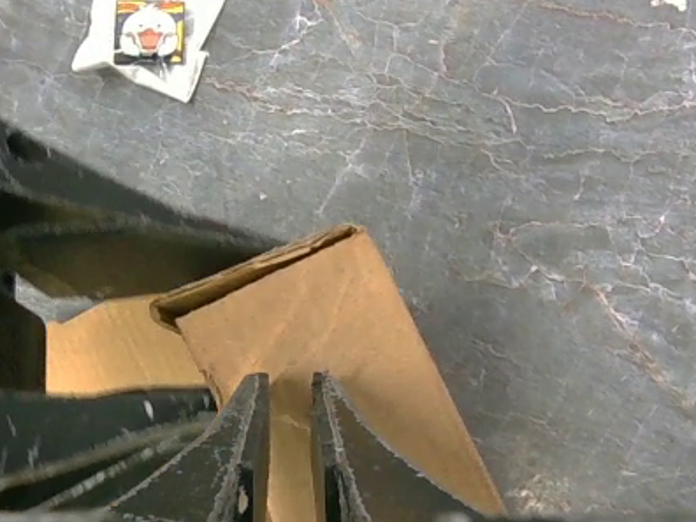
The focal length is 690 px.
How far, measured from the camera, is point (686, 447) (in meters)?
0.221

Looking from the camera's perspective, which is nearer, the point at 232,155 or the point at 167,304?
the point at 167,304

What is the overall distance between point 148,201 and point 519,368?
13.6 cm

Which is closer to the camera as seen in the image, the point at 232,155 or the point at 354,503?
the point at 354,503

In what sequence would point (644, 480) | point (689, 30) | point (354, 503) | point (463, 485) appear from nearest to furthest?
1. point (354, 503)
2. point (463, 485)
3. point (644, 480)
4. point (689, 30)

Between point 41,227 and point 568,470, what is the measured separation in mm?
177

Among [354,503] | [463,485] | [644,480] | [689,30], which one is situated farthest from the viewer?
[689,30]

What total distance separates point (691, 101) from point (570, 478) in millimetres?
131

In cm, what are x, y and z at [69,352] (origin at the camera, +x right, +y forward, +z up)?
(-10.9, 25.9, -3.6)

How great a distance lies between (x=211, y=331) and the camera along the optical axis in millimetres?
154

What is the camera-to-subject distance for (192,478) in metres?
0.088

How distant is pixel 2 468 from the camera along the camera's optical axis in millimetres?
117

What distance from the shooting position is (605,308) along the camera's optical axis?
0.232 m

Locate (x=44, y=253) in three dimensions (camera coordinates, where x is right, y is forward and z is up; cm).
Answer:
(-7.2, 15.9, 0.2)

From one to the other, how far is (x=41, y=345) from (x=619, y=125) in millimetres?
198

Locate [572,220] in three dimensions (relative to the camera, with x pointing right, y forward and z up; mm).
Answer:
(75, 238, 13)

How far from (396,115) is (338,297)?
0.119 meters

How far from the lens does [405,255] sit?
246 millimetres

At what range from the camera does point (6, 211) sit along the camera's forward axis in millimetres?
142

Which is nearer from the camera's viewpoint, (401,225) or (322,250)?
(322,250)

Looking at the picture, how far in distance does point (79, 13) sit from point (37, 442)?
21.8 centimetres

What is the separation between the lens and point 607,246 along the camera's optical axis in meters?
0.235

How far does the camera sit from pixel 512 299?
237 millimetres
